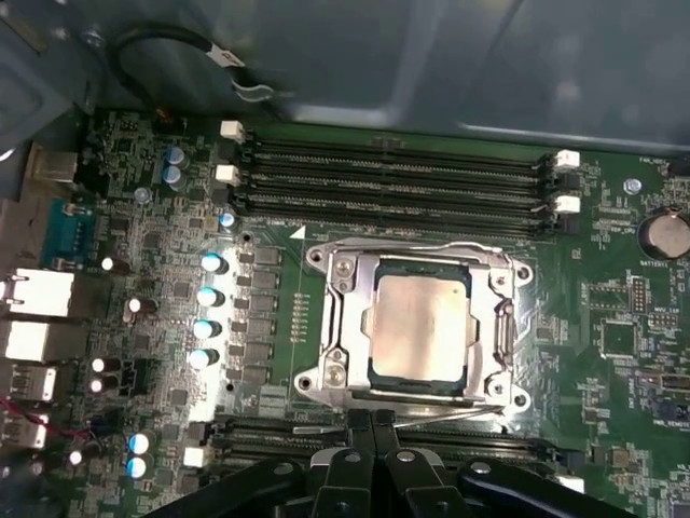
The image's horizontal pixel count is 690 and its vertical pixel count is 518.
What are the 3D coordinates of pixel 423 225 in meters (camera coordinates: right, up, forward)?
(0.036, 0.018, 0.194)

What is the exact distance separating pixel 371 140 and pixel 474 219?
2.37 inches

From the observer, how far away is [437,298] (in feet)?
0.602

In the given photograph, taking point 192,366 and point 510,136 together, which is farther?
point 510,136

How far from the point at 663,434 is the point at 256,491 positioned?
0.185m

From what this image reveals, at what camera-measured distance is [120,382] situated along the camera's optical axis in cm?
17.3

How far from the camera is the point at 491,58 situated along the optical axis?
14.8 cm

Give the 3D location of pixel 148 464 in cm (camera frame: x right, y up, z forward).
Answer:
(-8.0, -8.2, 17.4)

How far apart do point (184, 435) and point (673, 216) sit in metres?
0.238

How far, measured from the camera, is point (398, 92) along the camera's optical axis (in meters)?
0.177

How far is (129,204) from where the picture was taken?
194 mm

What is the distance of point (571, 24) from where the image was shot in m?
0.129

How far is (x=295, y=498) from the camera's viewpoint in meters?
0.103

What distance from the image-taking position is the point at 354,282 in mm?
187

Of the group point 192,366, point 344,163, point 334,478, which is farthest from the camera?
point 344,163

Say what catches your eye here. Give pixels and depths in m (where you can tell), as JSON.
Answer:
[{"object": "cpu cover", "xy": [340, 323], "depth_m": 0.184}, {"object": "thin lever wire", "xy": [461, 416]}]

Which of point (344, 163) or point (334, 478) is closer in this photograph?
point (334, 478)

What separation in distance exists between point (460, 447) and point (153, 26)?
0.198 metres
